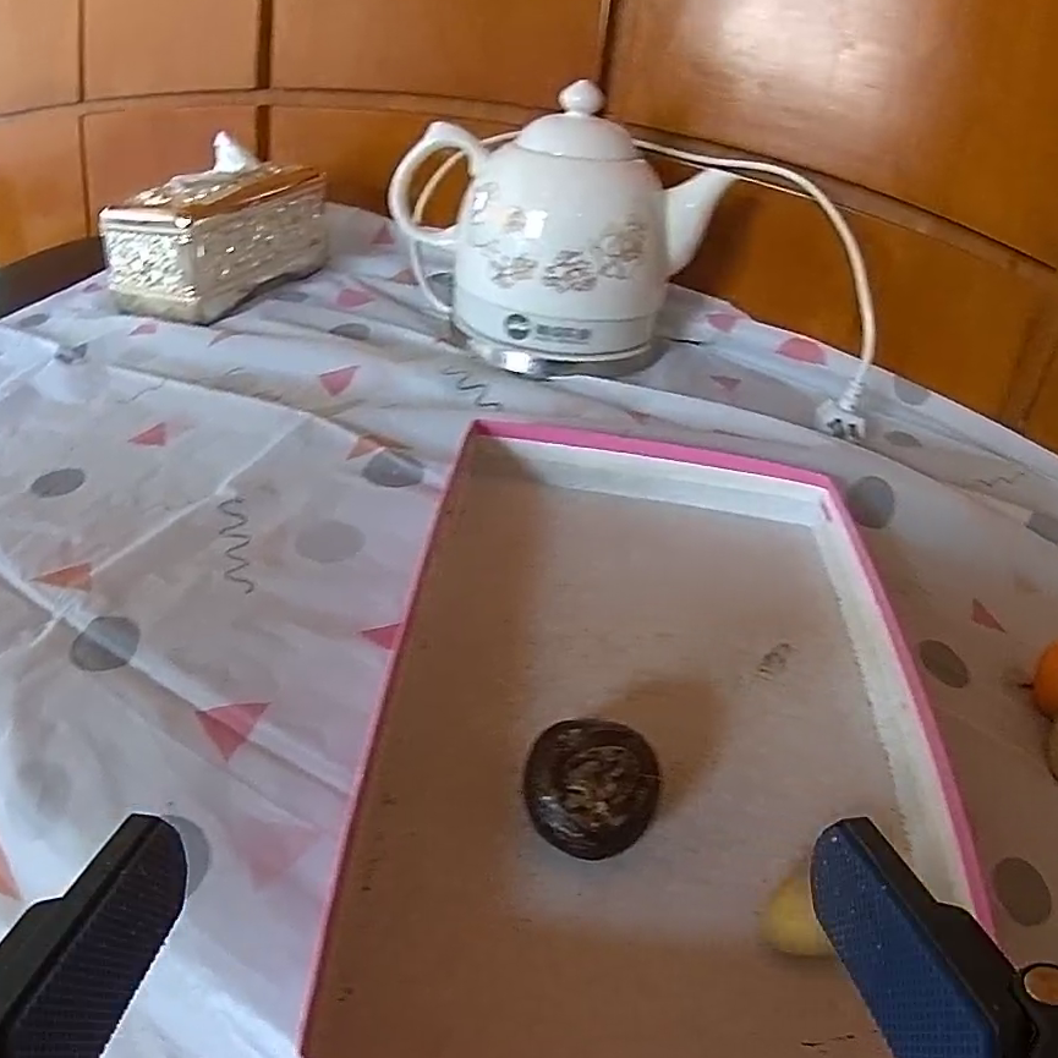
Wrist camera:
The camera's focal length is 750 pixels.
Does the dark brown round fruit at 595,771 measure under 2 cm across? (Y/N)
N
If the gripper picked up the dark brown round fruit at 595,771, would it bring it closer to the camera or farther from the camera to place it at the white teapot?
farther
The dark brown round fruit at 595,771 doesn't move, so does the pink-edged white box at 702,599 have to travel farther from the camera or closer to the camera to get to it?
closer
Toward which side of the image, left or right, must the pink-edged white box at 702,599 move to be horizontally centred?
left
